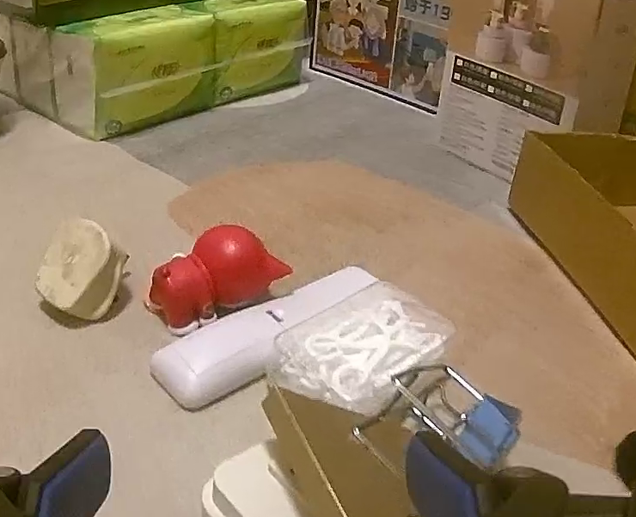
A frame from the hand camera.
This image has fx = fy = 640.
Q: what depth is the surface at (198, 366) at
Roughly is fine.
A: Around 11 inches
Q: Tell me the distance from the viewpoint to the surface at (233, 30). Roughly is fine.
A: Around 22 inches
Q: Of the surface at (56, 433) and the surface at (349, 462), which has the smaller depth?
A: The surface at (349, 462)
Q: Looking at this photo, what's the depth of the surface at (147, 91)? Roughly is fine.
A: Around 21 inches
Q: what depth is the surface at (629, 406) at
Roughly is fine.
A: Around 12 inches
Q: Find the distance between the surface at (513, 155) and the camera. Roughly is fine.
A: Around 20 inches
